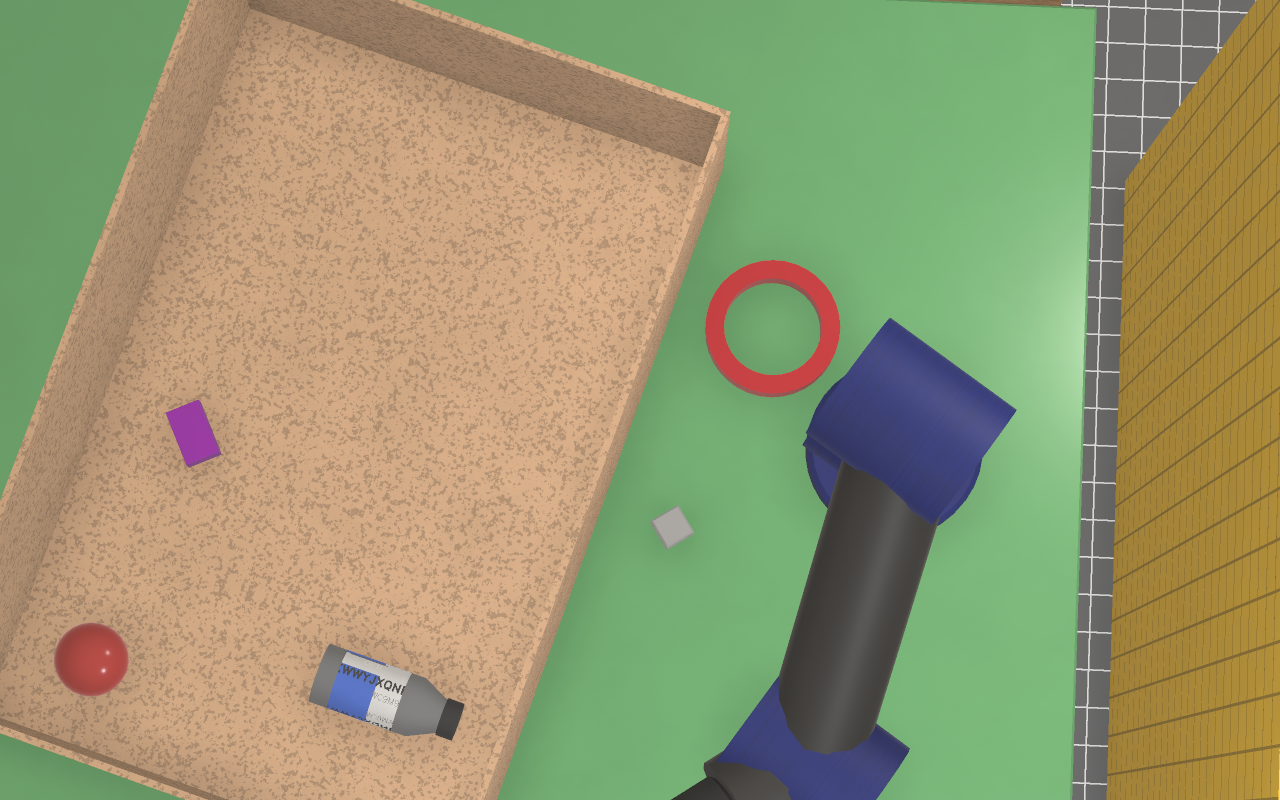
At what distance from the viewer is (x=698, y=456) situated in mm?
2862

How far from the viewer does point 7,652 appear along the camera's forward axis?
9.307 feet

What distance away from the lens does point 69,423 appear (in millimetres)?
2762

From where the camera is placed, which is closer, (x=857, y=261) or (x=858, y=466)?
(x=858, y=466)

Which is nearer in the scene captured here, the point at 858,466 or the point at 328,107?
the point at 858,466

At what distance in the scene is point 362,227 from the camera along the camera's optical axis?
2.881m

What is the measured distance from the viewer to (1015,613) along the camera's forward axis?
284.8cm

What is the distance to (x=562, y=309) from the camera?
9.428 ft

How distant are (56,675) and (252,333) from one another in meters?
0.305

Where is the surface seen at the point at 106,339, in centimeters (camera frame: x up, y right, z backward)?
(4.6, -40.6, -279.1)

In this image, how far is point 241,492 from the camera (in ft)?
9.368

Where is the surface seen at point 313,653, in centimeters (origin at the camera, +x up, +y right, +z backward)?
(-19.6, -25.3, -284.0)

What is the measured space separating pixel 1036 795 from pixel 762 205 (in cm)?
50.7

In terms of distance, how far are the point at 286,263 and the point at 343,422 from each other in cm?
13.4

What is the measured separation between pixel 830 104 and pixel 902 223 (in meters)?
0.110

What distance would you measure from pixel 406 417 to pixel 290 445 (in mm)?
93

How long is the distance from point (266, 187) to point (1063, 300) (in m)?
0.632

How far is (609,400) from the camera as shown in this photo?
2.865 meters

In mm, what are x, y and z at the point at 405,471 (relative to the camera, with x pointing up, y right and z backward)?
(-56, -183, -2858)

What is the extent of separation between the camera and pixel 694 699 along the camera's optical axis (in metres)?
2.839
